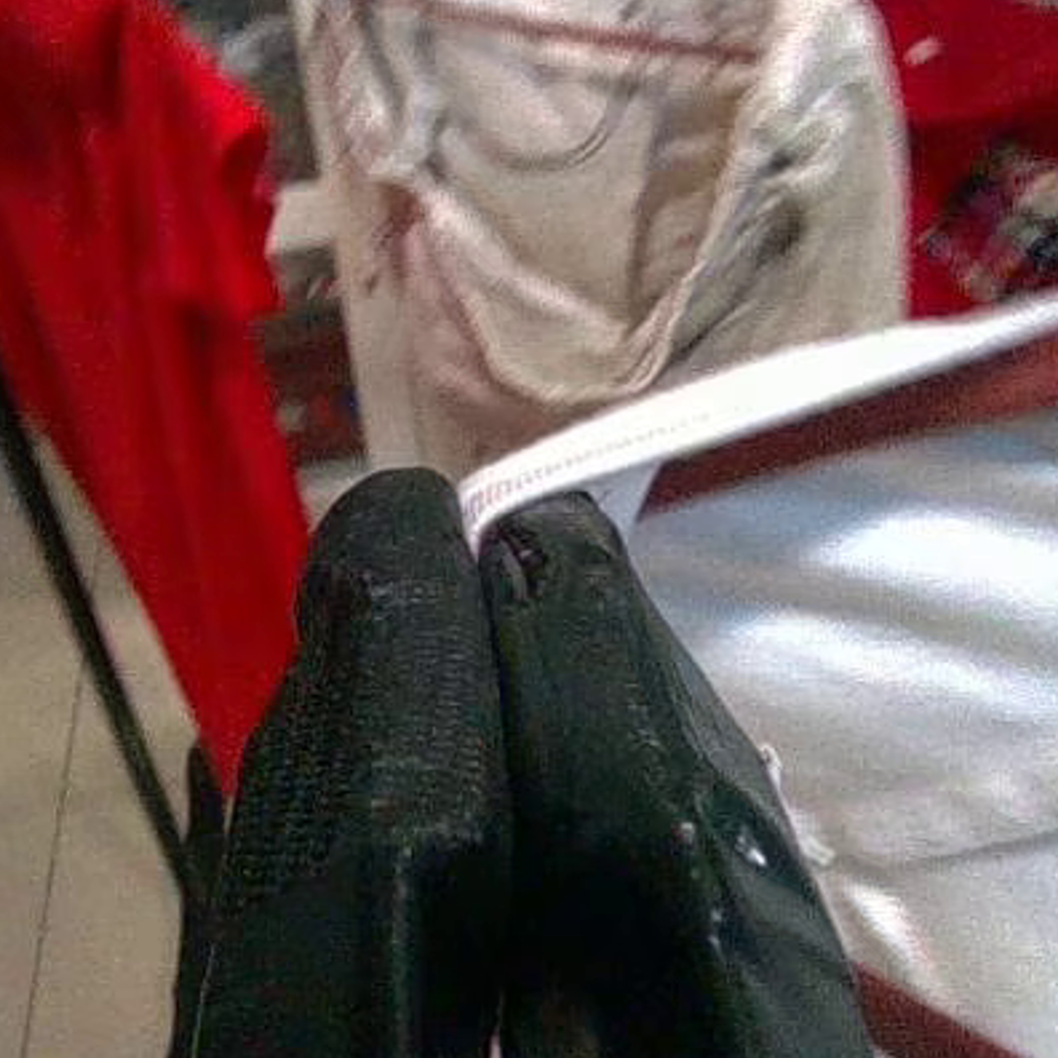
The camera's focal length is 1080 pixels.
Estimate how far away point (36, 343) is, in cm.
65.3
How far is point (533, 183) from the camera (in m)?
0.621
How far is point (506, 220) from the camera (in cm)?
64.7
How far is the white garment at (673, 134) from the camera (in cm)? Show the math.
Real size ≈ 31.1 cm
Edge pixels: (340, 185), (892, 101)
Size in the image = sqrt((892 - 340)^2 + (185 - 101)^2) = 558 px
Distance from the camera = focal length * real size / size in the image = 1080 * 31.1 / 558 = 60.2 cm
